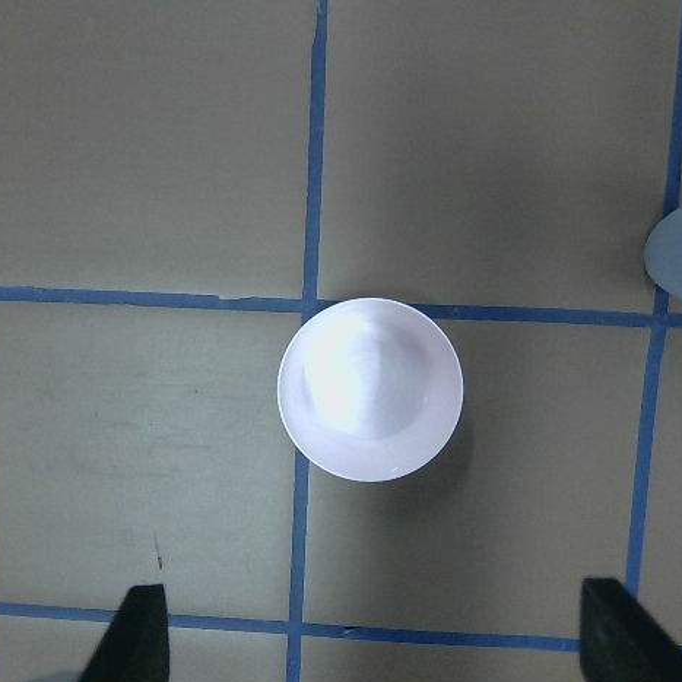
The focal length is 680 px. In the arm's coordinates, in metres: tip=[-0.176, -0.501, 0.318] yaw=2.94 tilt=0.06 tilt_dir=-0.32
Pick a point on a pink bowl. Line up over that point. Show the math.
Pink bowl: pixel (370, 386)
Where the gripper would land: (360, 390)
Gap right in the picture ≈ 0.007 m
Gap up in the picture ≈ 0.002 m
Picture right, in the arm's axes = (cos(yaw), sin(yaw)) = (cos(2.94), sin(2.94)) = (-0.980, 0.200)
Picture up, in the arm's axes = (-sin(yaw), cos(yaw)) = (-0.200, -0.980)
Move = gap right * picture right + gap up * picture up = 0.007 * (-0.980, 0.200) + 0.002 * (-0.200, -0.980) = (-0.007, -0.001) m
Goal = tip + move = (-0.176, -0.501) + (-0.007, -0.001) = (-0.183, -0.502) m
Distance to move = sqrt((-0.007)^2 + (-0.001)^2) = 0.007 m
Lined up already (within 0.02 m)? 0.007 < 0.02, so yes
